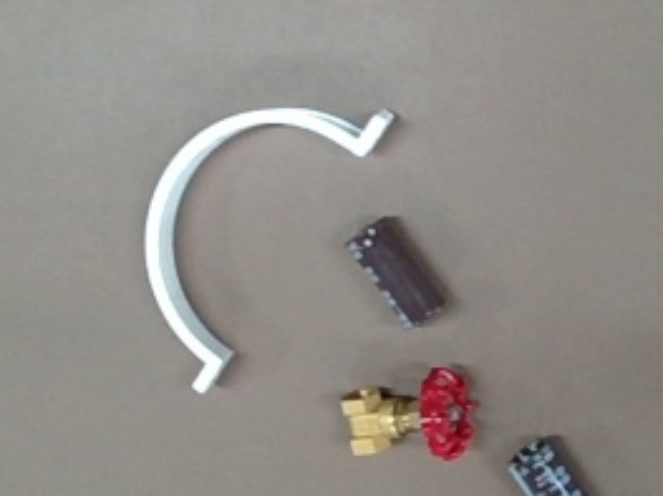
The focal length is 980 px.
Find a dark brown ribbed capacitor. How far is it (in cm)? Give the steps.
Position in the image: (397, 268)
Endpoints: (368, 228), (427, 318)
Apparent size = √((427 - 368)² + (318 - 228)²) = 108 px
Physical size ≈ 6.1 cm
Distance from the camera = focal length · physical size / apparent size = 980 · 6.1 / 108 = 55.4 cm
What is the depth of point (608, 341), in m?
0.562
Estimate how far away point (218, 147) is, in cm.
58.7
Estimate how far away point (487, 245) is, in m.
0.567
